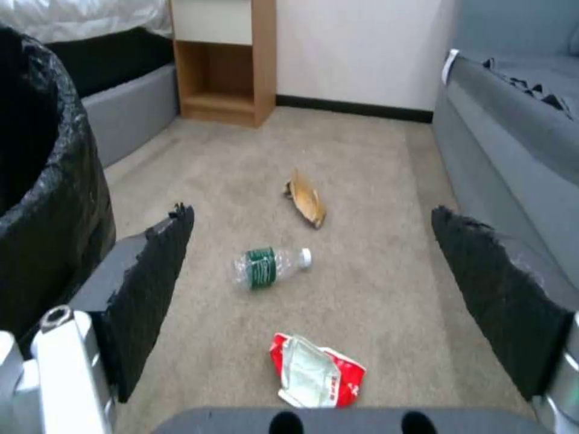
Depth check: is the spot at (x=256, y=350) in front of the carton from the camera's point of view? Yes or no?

no

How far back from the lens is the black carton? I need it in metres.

not in frame

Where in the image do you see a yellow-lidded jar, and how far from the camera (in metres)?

no yellow-lidded jar in view

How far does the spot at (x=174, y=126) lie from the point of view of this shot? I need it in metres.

1.377

